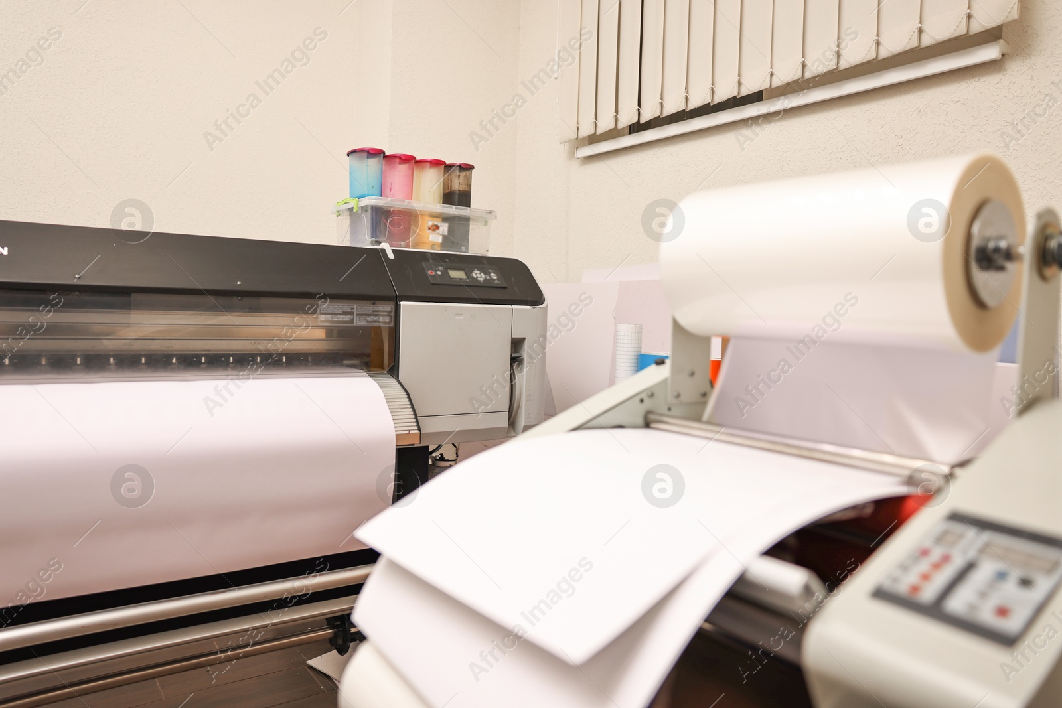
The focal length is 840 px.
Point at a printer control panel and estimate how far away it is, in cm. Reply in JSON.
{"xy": [464, 275], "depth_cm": 147.7}
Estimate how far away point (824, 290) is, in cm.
85.8
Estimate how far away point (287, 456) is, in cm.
114.3
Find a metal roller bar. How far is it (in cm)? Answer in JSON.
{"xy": [803, 447], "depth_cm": 93.5}
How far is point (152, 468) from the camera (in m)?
1.059
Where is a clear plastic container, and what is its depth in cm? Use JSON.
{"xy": [414, 222], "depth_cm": 170.2}
